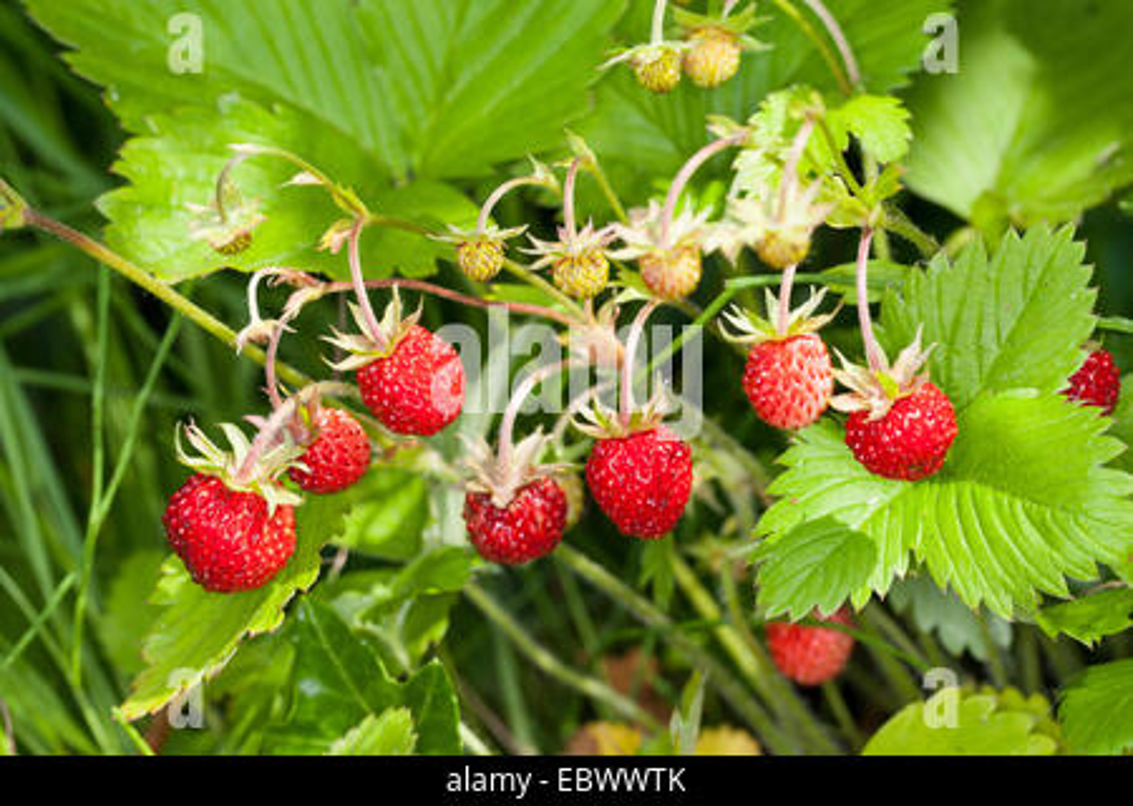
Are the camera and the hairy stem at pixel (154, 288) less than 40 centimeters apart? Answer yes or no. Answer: yes
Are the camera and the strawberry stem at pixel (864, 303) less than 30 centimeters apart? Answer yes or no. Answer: yes
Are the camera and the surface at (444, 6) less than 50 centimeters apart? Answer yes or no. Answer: yes
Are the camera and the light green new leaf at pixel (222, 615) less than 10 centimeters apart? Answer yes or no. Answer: no
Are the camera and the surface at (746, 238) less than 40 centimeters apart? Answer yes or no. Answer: yes
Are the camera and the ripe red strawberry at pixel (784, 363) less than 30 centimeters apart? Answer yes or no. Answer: yes
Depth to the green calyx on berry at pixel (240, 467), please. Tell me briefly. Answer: 20.1 centimeters from the camera.
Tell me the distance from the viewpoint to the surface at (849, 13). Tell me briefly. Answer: Around 23.9 centimeters.
